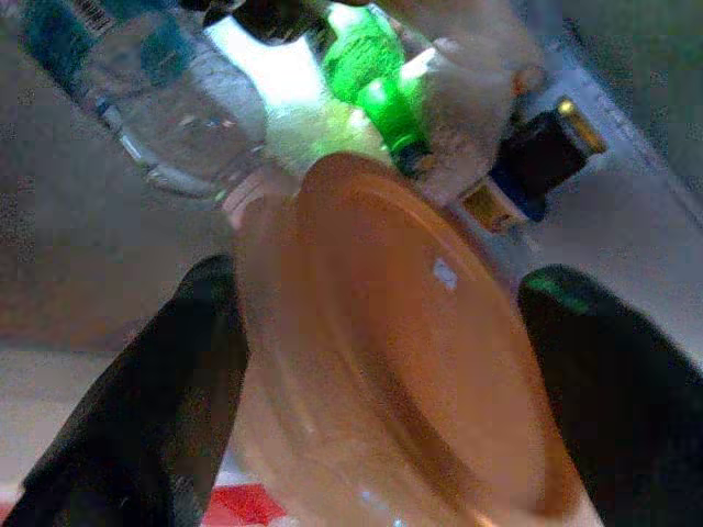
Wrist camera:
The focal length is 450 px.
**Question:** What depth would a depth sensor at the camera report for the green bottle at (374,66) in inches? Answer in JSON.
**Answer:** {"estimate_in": 12.7}

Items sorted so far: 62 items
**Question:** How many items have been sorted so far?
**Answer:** 62 items have been sorted so far.

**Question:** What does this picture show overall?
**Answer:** A blurry close-up shows dark gripper fingers around an orange-brown rounded plastic item, with a clear bottle, a bright green object and other small items behind it.

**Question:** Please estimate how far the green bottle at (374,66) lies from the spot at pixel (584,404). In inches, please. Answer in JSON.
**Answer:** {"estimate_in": 11.8}

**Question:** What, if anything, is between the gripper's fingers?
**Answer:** An orange-brown rounded plastic item

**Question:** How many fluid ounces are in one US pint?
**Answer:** There are 16 US fluid ounces in one US pint.

